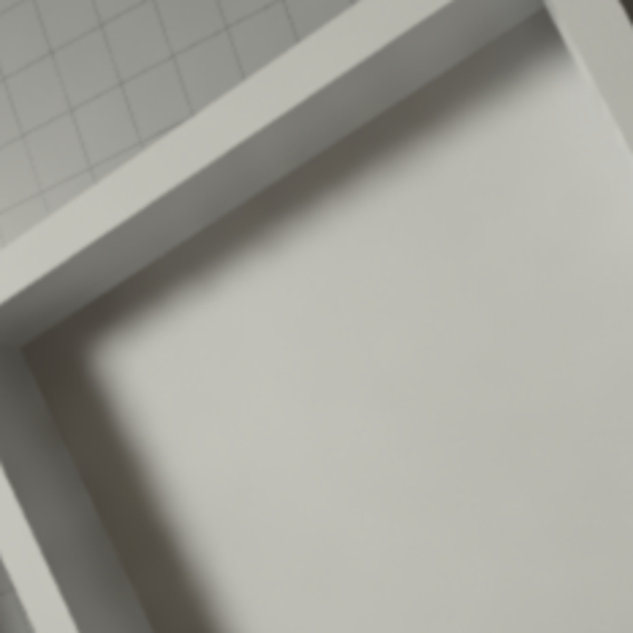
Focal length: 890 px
What's the distance from my viewpoint to the tray at (484, 601) in inches?
5.7

Along the viewing direction, how far away is the point at (574, 400) in inches?
5.6

depth of the point at (514, 104)
I need it in inches.
5.9

Guess how far the point at (484, 50) is from the lens. I need it in inches.
6.0

Please tell me the depth of the point at (596, 498) as seen from the camera. I need it in inches.
5.4

How far from the point at (607, 373) is the tray at (484, 601) in inches?
1.7

Find the depth of the point at (607, 373). I need it in inches.
5.5

Please compute the straight-line distance between the point at (514, 104) and the point at (596, 498). I need it in inches.
2.6

